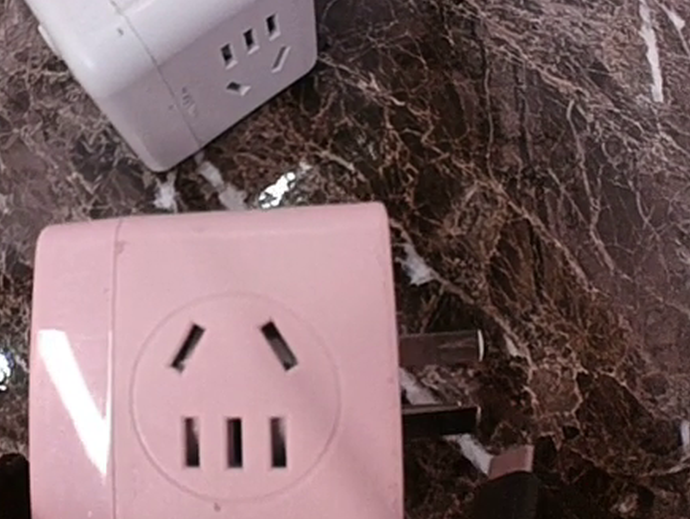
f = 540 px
Q: So how far away from us is the plug near column 222, row 394 in this picture?
A: 75 millimetres
Q: How far back from the lens is point column 18, row 10?
A: 159 millimetres
Q: What's the depth to point column 330, row 70?
A: 154 millimetres
Q: Give an estimate of the distance between the plug near column 222, row 394 and point column 655, row 245.
A: 131 millimetres
Q: From point column 381, row 94, how far is point column 595, row 186?
A: 69 millimetres
